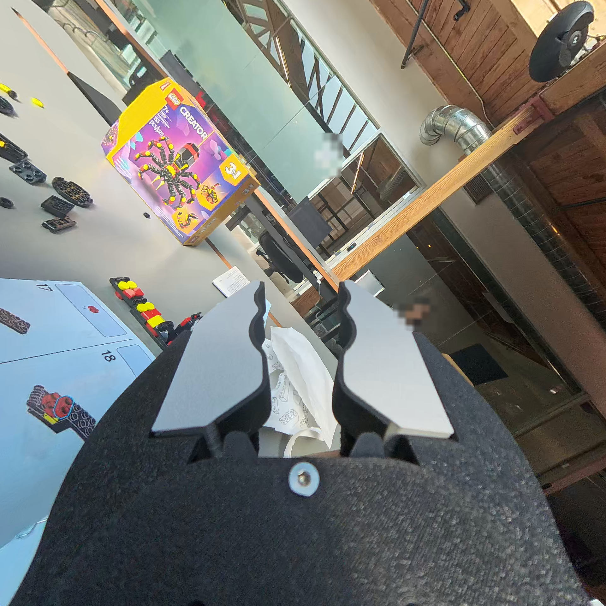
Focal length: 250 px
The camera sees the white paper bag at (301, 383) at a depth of 0.28 meters.
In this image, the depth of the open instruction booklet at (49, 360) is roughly 0.13 meters.
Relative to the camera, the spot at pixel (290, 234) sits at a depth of 1.69 meters.
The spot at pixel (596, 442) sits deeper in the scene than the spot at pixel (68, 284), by 3.79 meters.
